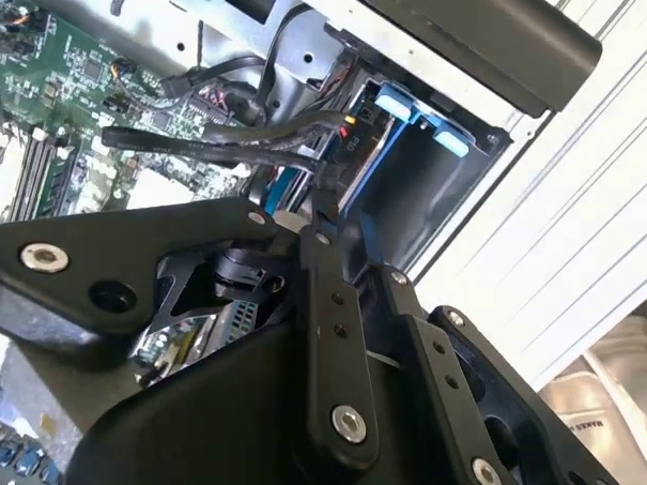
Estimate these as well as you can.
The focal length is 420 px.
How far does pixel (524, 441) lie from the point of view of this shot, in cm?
8.8 cm
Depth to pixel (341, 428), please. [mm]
63 mm
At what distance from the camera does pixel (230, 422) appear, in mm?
64 mm
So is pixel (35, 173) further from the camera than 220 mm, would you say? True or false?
true
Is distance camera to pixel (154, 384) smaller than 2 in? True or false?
false
